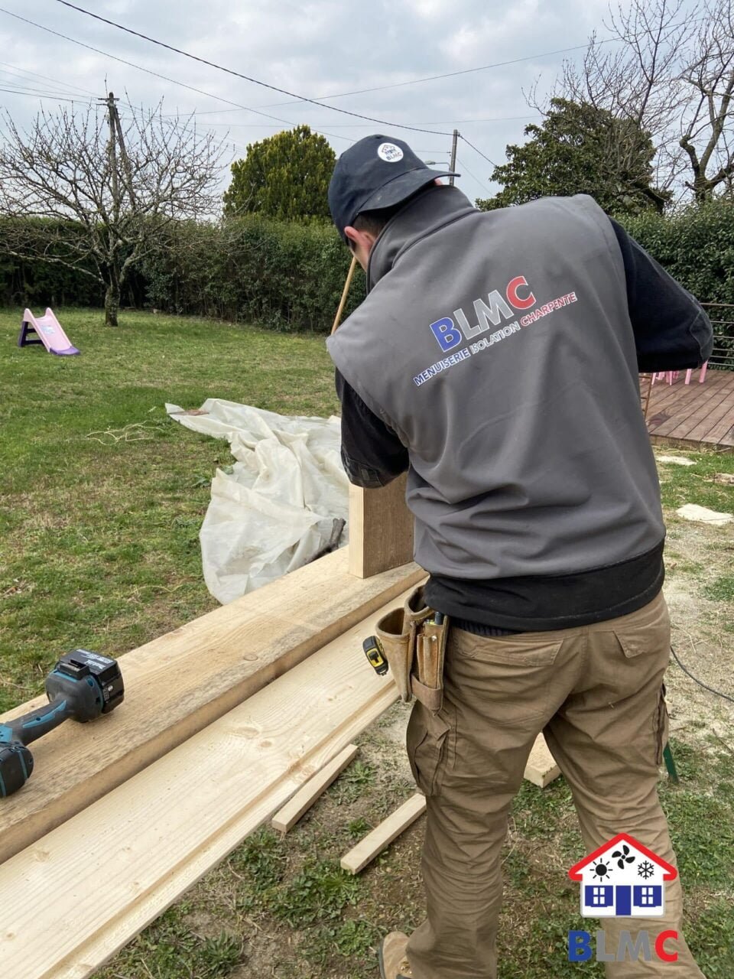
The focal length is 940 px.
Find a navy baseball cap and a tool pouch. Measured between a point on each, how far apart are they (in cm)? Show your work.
Navy baseball cap: pixel (376, 177), depth ≈ 185.5 cm
Tool pouch: pixel (415, 650), depth ≈ 191.4 cm
Offset across the image ≈ 94.3 cm
Depth offset = 191.4 − 185.5 = 5.9 cm
Total distance = √(offset across the image² + depth offset²) = √(94.3² + 5.9²) = 94.5 cm
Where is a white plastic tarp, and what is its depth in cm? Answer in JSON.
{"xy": [267, 493], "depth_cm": 491.2}
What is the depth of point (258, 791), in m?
2.03
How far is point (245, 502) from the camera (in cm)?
481.3
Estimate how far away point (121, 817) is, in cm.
197.6
